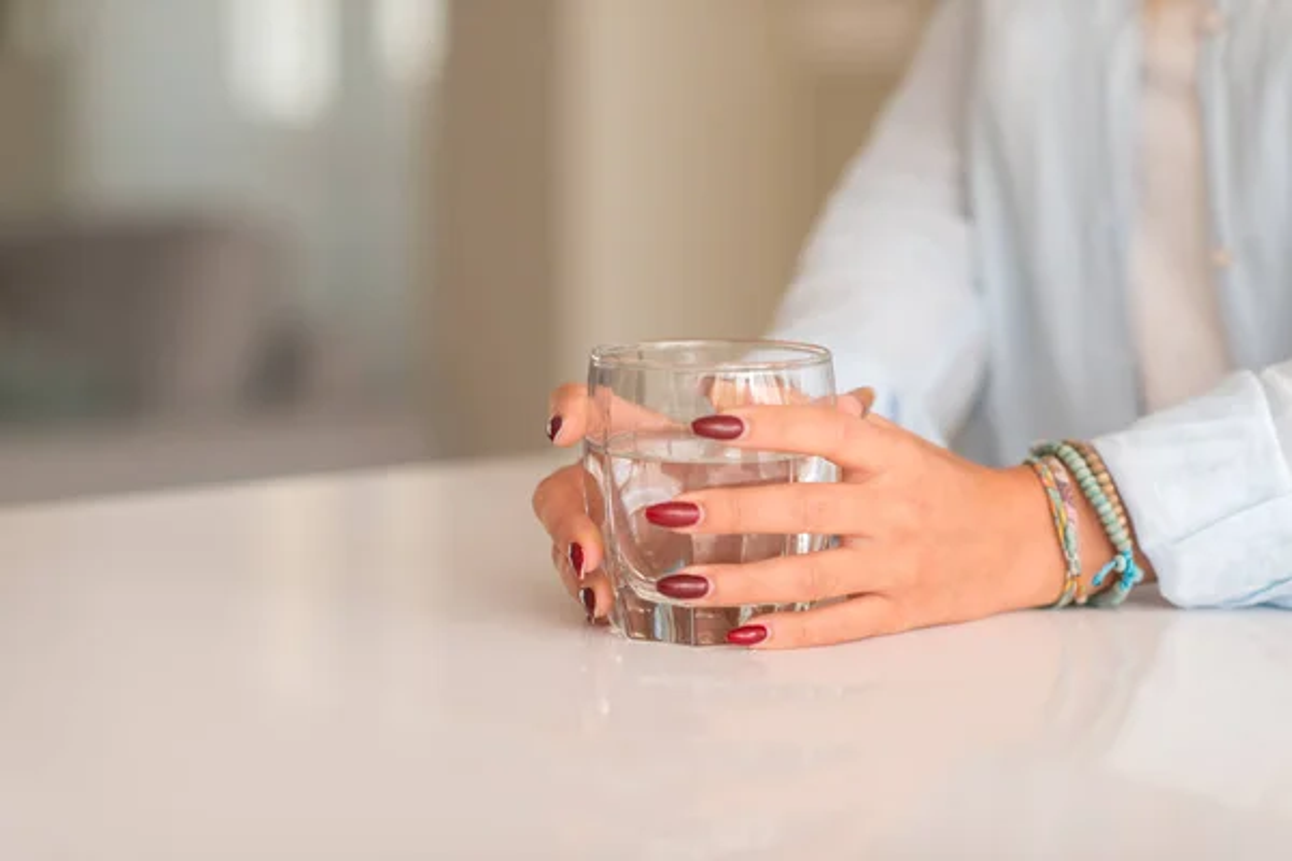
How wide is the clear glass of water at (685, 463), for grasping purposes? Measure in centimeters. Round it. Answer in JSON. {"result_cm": 9}
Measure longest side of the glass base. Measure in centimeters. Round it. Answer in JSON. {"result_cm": 7}
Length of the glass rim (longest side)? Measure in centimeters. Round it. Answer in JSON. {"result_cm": 8}
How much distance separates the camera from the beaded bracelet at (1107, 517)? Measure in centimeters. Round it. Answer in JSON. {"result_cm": 89}
